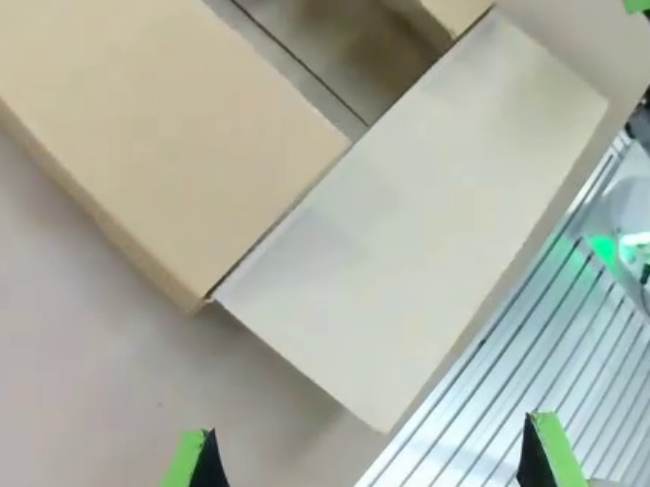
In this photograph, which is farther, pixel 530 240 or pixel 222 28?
pixel 530 240

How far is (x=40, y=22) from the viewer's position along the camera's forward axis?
300 mm

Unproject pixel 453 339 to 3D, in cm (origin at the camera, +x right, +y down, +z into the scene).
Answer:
(8.1, 6.0, 33.6)

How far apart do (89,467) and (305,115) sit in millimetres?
293

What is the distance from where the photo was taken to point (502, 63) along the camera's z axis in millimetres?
427

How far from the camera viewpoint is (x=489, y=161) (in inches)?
15.31

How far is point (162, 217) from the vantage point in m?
0.307

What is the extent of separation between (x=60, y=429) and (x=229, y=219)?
0.698 ft

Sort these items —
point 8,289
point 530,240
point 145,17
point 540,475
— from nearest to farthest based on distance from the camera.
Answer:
1. point 540,475
2. point 145,17
3. point 8,289
4. point 530,240

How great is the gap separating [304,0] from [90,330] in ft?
1.169

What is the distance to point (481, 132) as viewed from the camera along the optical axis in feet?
1.301

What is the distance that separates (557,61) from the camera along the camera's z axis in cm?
44.0

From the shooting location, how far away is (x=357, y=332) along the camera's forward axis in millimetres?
328

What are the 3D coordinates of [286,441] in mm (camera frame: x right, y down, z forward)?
(-31, 155, 412)

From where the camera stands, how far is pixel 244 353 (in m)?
0.418

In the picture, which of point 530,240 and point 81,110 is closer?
point 81,110

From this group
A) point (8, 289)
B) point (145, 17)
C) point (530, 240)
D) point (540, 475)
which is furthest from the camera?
point (530, 240)

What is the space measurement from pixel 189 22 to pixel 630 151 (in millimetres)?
771

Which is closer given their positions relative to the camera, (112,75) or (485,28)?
(112,75)

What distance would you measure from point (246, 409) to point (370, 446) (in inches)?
4.28

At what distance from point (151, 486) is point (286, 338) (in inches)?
6.80

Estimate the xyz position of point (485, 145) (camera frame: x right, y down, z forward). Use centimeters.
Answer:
(11.9, -7.4, 39.3)

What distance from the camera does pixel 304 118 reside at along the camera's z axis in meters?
0.305
